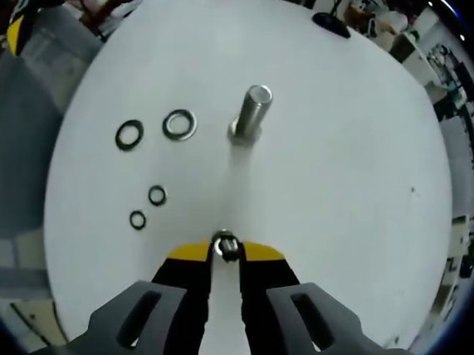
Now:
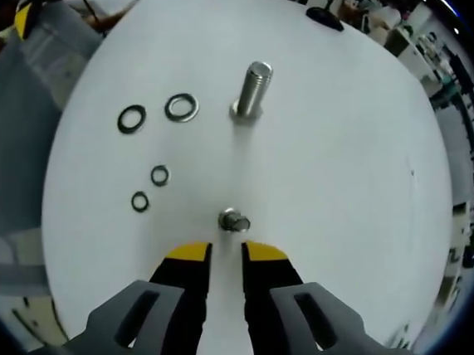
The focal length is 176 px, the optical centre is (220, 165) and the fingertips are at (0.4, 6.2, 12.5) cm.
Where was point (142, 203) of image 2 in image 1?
[140, 221]
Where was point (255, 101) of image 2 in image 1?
[254, 124]
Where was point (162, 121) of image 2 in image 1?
[160, 139]
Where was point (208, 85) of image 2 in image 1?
[207, 101]
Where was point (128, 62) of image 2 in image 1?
[126, 73]
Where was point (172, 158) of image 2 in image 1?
[169, 177]
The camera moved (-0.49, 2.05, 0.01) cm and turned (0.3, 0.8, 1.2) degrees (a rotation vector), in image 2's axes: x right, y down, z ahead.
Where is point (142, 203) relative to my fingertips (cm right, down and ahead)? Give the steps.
In image 1: (140, 221)
Lens distortion: too large to triangulate
Estimated depth ≈ 14.6 cm
Right of the camera ≈ -7.0 cm
Down from the camera ≈ 3.4 cm
From the fingertips = (right, down, depth) - fingertips = (-7.0, 3.4, 14.6) - (0.4, 6.2, 12.5) = (-7.4, -2.8, 2.1) cm
Is that point where the fingertips would close? no
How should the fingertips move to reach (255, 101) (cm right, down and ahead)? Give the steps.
In image 1: (254, 124)
Lens distortion: too large to triangulate
Estimated depth ≈ 14.0 cm
Right of the camera ≈ 3.0 cm
Down from the camera ≈ -5.4 cm
From the fingertips = (right, down, depth) - fingertips = (3.0, -5.4, 14.0) - (0.4, 6.2, 12.5) = (2.6, -11.6, 1.5) cm
Is that point where the fingertips would close? no
